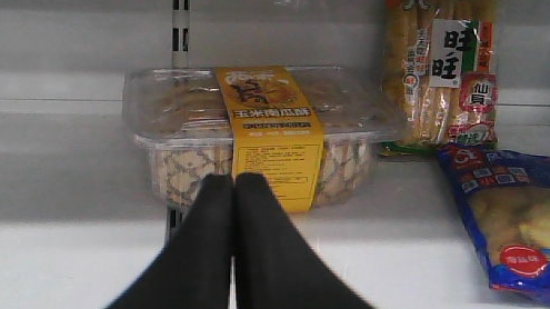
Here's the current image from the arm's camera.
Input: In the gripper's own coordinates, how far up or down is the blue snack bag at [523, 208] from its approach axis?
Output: 18.4 centimeters down.
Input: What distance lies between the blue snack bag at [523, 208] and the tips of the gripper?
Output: 40.1 centimeters.
